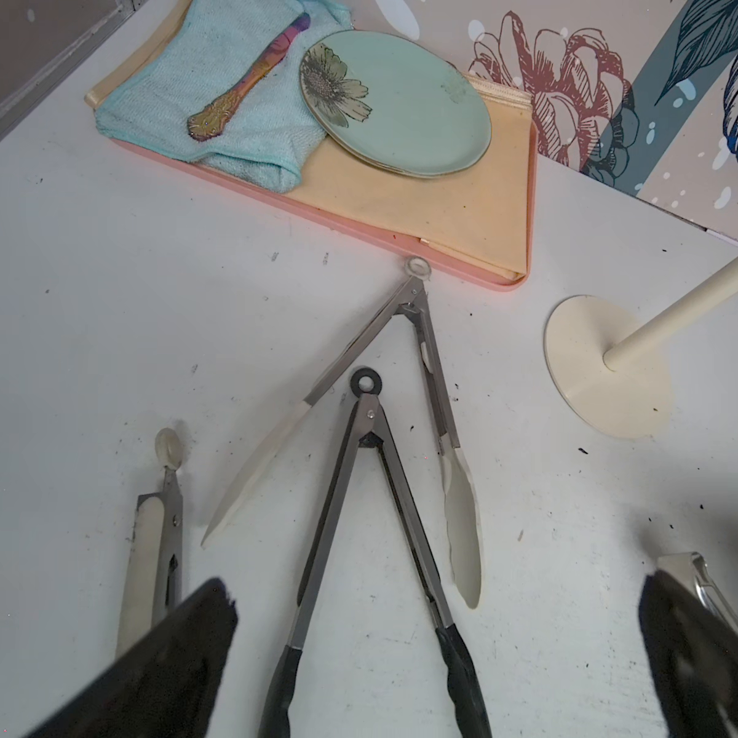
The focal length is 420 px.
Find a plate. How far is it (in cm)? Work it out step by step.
Pixel: (393, 103)
Edge pixels: (306, 53), (481, 155)
Apparent span = √((481 − 306)² + (155 − 53)²) = 203 px
True span ≈ 19.6 cm
Distance from the camera = focal length × true span / apparent span = 420 × 19.6 / 203 = 40.6 cm
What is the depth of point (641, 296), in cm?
45.7
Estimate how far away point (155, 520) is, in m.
0.215
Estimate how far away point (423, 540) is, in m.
0.262
